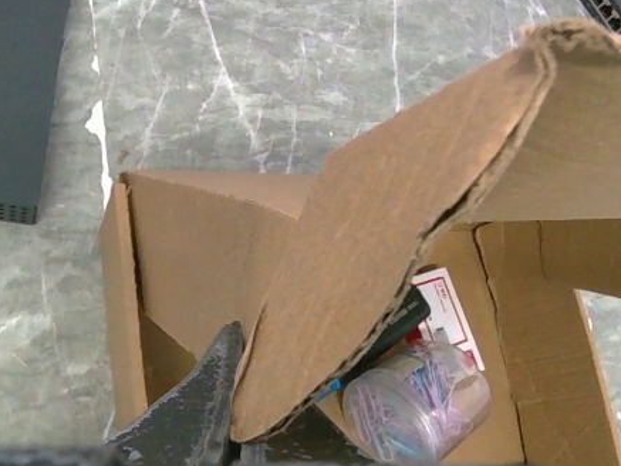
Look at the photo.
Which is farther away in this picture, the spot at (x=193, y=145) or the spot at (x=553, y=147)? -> The spot at (x=193, y=145) lies farther out.
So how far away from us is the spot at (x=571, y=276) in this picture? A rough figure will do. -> I'd say 0.35 meters.
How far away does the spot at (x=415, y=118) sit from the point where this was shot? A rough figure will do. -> That's 0.09 meters.
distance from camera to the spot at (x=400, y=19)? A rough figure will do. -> Looks like 0.48 meters.
